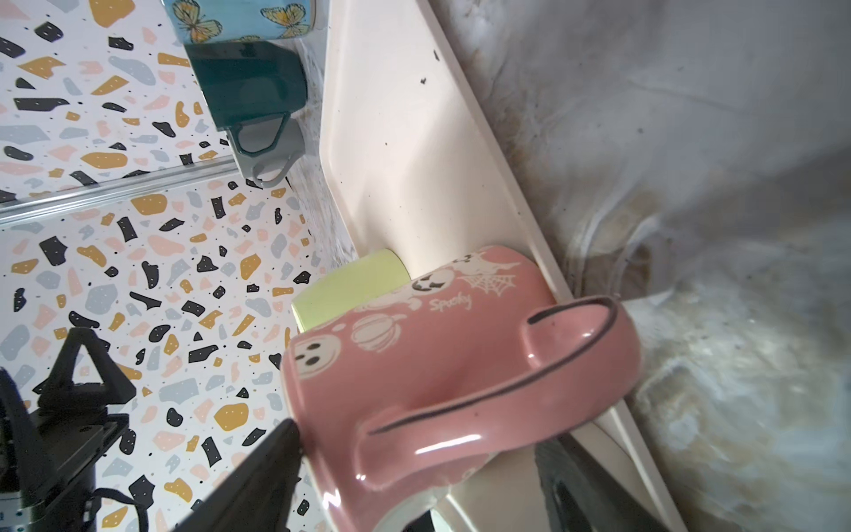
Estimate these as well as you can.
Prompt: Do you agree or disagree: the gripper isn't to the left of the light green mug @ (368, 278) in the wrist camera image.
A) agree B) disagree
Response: A)

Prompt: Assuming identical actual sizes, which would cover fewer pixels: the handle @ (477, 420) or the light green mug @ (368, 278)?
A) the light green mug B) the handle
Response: A)

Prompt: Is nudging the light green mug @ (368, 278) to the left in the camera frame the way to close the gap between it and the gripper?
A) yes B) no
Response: B)

